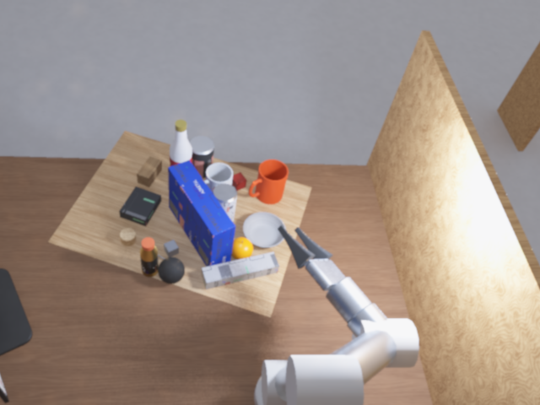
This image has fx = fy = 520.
* **point x=34, y=137 observed depth:** 2.6 meters
* **excess range of the mug located at x=268, y=187 relative to the box located at x=200, y=214:** 0.2 meters
* **farther object (point x=260, y=260 | point x=245, y=174):** point x=245, y=174
* **point x=186, y=376 depth from viewpoint:** 1.2 meters
